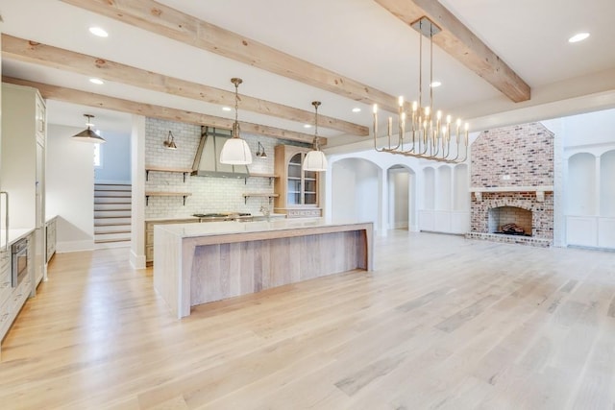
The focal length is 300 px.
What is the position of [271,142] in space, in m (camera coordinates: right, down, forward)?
(-0.86, -1.49, 7.15)

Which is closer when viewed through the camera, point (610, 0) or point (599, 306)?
point (610, 0)

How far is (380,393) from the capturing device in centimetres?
183

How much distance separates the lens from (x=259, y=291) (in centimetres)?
376

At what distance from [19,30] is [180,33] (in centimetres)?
164

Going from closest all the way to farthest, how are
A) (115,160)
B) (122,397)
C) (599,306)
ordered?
(122,397) < (599,306) < (115,160)

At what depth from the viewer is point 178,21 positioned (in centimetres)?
242

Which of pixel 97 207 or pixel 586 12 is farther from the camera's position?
pixel 97 207

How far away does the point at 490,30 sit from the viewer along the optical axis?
2744 mm

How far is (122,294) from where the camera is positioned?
12.0 ft

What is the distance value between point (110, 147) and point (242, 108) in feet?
25.7

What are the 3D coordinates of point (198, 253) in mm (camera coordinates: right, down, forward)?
(-1191, 535, 3273)

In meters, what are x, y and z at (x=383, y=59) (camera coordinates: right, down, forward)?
(0.85, -1.62, 3.32)

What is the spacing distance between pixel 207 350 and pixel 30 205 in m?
2.94

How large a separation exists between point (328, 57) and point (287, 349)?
2920mm

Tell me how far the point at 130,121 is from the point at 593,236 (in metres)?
10.5

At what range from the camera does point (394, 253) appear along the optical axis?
20.5ft

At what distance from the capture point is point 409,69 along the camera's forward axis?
3.58 meters

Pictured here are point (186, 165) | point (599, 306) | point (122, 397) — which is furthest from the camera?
point (186, 165)

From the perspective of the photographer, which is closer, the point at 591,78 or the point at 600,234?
the point at 591,78

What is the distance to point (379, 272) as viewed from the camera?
4.71 meters

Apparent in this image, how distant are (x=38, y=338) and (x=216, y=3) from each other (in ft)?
10.2

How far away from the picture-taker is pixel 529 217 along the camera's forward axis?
8.27m
